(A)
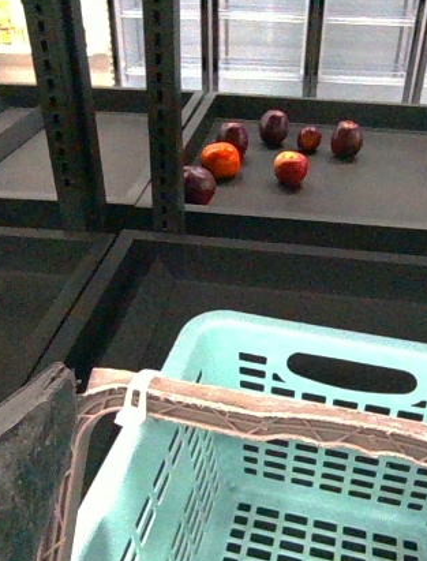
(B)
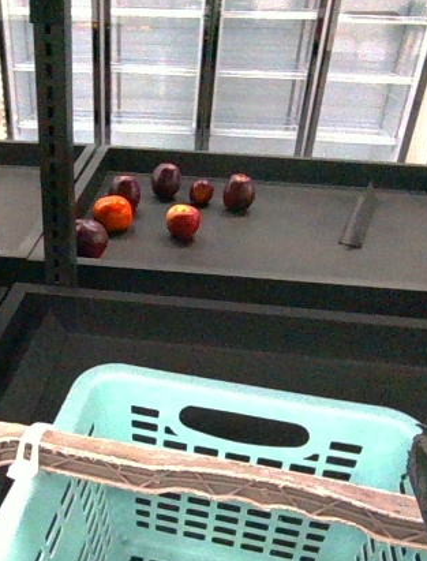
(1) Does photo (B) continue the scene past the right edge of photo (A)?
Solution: yes
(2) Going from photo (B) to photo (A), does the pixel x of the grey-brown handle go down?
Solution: no
